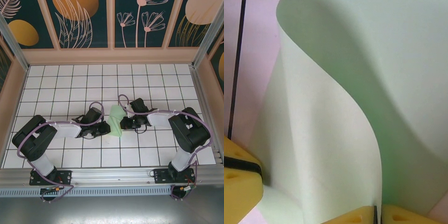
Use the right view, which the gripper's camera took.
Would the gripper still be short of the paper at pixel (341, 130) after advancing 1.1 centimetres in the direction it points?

Yes

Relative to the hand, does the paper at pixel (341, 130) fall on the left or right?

Left

